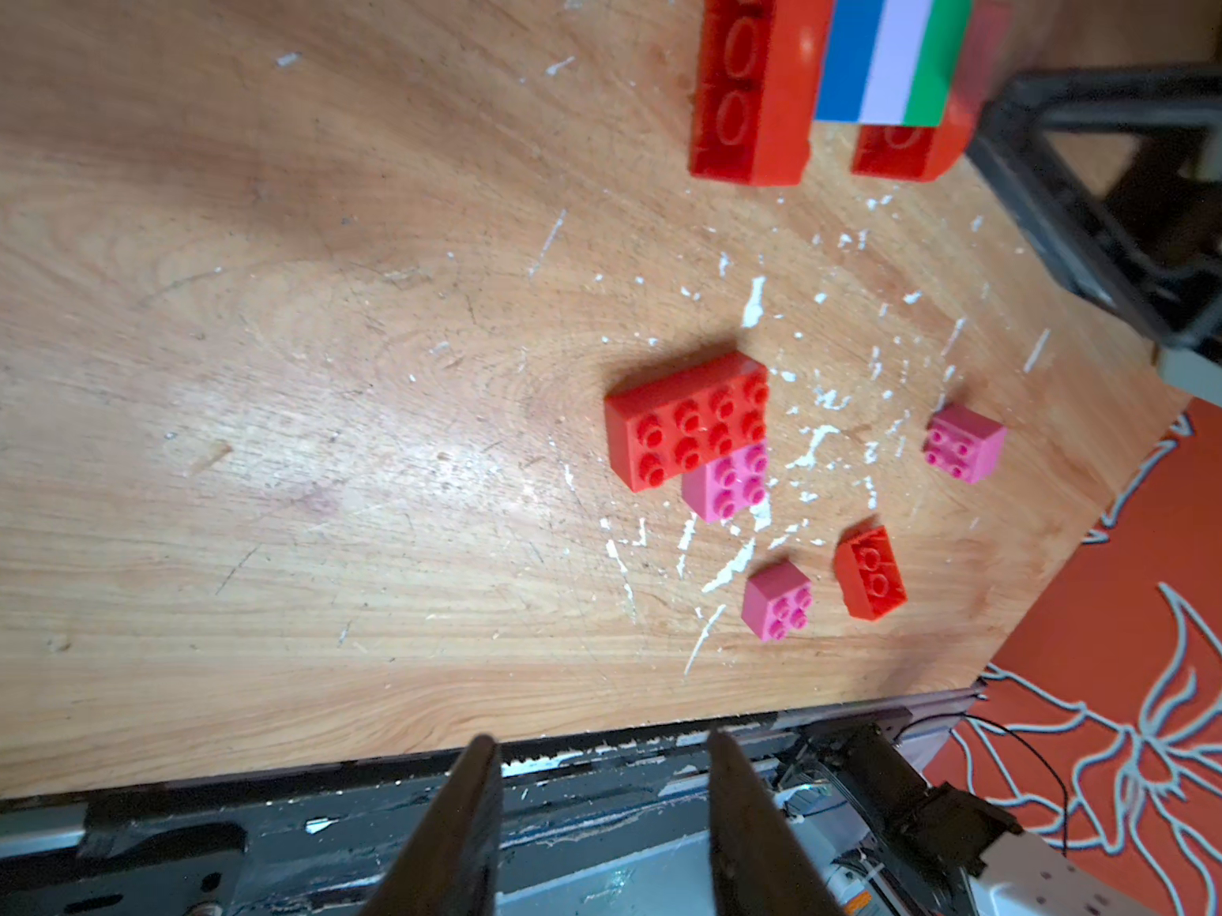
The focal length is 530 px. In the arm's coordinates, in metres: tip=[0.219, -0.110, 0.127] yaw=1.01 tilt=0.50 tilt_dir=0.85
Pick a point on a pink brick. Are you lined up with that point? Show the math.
Pink brick: at (779, 590)
Spot straight below the gripper: (437, 459)
Offset right in the picture ≈ 0.164 m
Offset up in the picture ≈ -0.119 m
Picture right, in the arm's axes = (cos(yaw), sin(yaw)) = (cos(1.01), sin(1.01)) = (0.532, 0.847)
Picture up, in the arm's axes = (-sin(yaw), cos(yaw)) = (-0.847, 0.532)
Move = offset right * picture right + offset up * picture up = 0.164 * (0.532, 0.847) + (-0.119) * (-0.847, 0.532) = (0.188, 0.076) m
Target = tip + move = (0.219, -0.110) + (0.188, 0.076) = (0.407, -0.034) m
Distance to move = sqrt(0.188^2 + 0.076^2) = 0.203 m
Lined up (within 0.02 m)? 0.203 >= 0.02, so no
